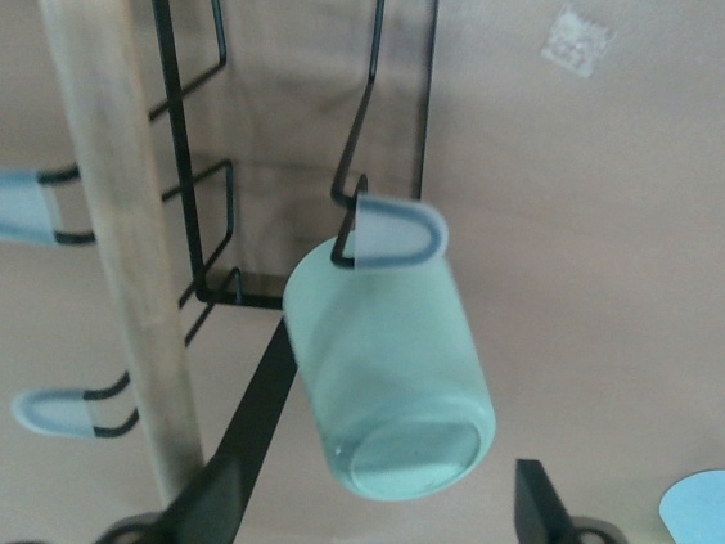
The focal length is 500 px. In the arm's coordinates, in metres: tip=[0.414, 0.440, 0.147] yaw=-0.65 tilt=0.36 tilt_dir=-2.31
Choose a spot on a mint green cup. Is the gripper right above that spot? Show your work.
Mint green cup: at (390, 369)
Spot straight below the gripper: (383, 452)
Error right in the image ≈ 0.003 m
Error up in the image ≈ 0.025 m
Image right, in the arm's axes = (cos(yaw), sin(yaw)) = (cos(-0.65), sin(-0.65)) = (0.796, -0.605)
Image up, in the arm's axes = (-sin(yaw), cos(yaw)) = (0.605, 0.796)
Move = error right · image right + error up · image up = 0.003 · (0.796, -0.605) + 0.025 · (0.605, 0.796) = (0.018, 0.018) m
Goal = tip + move = (0.414, 0.440) + (0.018, 0.018) = (0.432, 0.458) m
Distance to move = √(0.018² + 0.018²) = 0.025 m
Lined up (within 0.02 m)? 0.025 ≥ 0.02, so no
